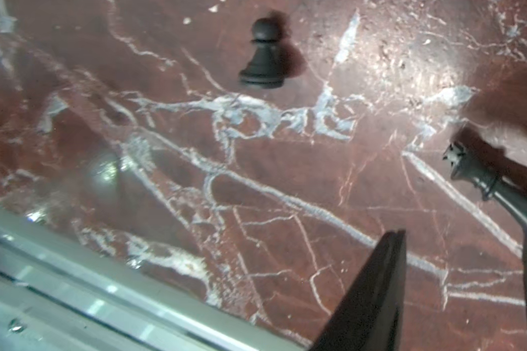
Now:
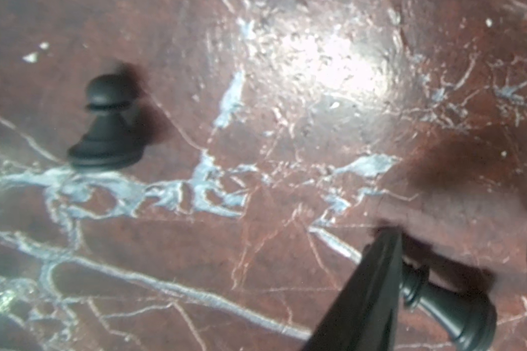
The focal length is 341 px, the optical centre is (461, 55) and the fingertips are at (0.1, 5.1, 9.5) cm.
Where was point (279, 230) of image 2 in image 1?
[378, 153]
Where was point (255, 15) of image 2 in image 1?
out of view
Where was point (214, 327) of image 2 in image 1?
[323, 239]
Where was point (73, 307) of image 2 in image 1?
[223, 214]
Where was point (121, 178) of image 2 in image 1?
[265, 105]
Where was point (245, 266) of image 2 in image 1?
[350, 185]
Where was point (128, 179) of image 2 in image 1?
[269, 106]
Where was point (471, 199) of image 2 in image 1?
out of view
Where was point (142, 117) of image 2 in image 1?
[284, 54]
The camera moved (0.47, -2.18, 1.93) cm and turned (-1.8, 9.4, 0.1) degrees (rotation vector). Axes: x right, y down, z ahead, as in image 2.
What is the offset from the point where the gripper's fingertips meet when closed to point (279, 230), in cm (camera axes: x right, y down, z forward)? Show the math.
In image 1: (378, 153)
Lens distortion: small
Corrected for the turn = (378, 153) rotated by (1.8, -9.4, -0.1) degrees = (317, 147)
Parallax in y = 147 - 230 = -83 px
Pixels from centre = 147 - 55 = 92 px
Depth = (focal length · move down - pixels from centre · move ahead) / parallax = (341 · (-2.18) - 92 · 1.93) / (-83) = (-743.38 - 177.56) / (-83) = -920.94 / (-83) = 11.1 cm
Right of the camera ≈ -5.9 cm
Down from the camera ≈ 5.3 cm
From the fingertips = (right, down, depth) - fingertips = (-5.9, 5.3, 11.1) - (0.1, 5.1, 9.5) = (-6.0, 0.2, 1.6) cm
Between the fingers? no
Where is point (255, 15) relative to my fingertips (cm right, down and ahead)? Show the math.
In image 1: out of view, so can't triangulate
Estimated depth ≈ 9.2 cm
Right of the camera = (x - centre x) · depth / focal length = (255 - 461) · 9.2 / 341 = -5.6 cm
Down from the camera = (y - centre y) · depth / focal length = (15 - 55) · 9.2 / 341 = -1.1 cm
From the fingertips = (right, down, depth) - fingertips = (-5.6, -1.1, 9.2) - (0.1, 5.1, 9.5) = (-5.7, -6.2, -0.3) cm
Between the fingers? no
